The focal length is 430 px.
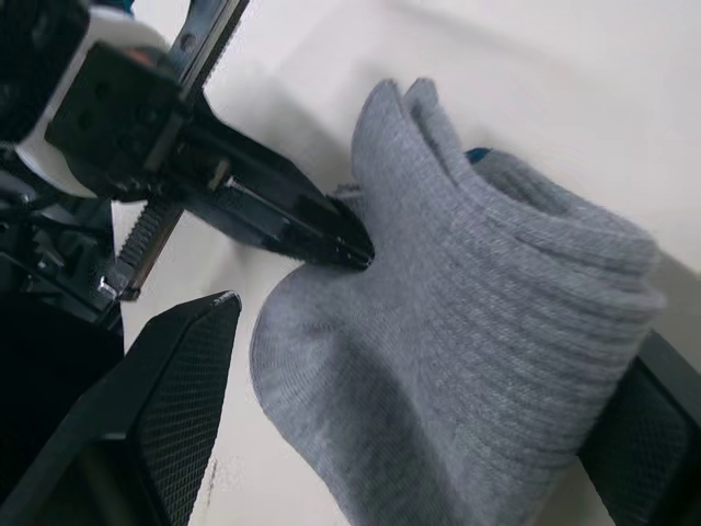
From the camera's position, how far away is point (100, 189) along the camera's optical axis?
150 mm

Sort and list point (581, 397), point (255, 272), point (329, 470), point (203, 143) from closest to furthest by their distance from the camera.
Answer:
point (581, 397) < point (329, 470) < point (203, 143) < point (255, 272)

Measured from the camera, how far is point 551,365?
0.209 ft

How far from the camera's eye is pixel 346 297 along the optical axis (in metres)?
0.14

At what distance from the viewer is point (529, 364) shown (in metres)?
0.07

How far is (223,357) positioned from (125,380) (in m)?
0.03

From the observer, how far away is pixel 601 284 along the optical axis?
0.197 feet

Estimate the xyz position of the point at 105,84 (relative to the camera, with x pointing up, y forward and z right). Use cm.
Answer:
(5.5, 13.3, -7.7)

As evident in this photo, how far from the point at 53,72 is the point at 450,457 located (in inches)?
6.14

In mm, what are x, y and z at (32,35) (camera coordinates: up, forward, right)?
(66, 124, -93)

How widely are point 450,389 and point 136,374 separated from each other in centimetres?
5.2

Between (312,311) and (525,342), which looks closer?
(525,342)

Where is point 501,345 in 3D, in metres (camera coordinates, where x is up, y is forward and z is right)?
(-0.013, 0.068, 0.024)

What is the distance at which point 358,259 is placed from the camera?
13.9cm

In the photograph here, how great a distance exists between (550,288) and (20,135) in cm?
16.0

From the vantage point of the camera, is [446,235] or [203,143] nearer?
[446,235]

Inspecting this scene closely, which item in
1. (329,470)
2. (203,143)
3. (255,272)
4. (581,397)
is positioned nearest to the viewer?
(581,397)

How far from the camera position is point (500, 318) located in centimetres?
6.8

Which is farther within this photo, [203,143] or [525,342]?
[203,143]

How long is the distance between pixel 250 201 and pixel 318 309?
0.04 meters

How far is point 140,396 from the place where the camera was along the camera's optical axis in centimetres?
6.0

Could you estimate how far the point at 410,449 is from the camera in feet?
0.33

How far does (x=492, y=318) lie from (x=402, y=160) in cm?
3.6
